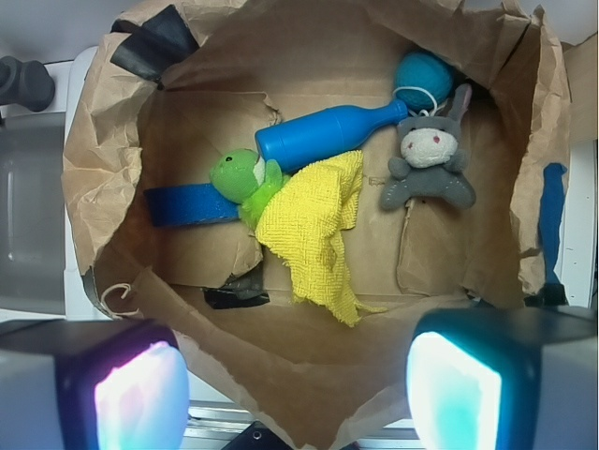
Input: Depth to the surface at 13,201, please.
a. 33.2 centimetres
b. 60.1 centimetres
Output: a
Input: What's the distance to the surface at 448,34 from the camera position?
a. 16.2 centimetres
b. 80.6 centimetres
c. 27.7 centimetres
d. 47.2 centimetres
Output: a
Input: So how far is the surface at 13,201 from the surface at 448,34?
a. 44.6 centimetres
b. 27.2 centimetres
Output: a
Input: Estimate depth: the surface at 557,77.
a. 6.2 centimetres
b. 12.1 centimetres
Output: b
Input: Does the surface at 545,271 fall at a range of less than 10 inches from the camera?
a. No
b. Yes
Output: b
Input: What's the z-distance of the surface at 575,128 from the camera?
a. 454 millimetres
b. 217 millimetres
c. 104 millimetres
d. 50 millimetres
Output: b
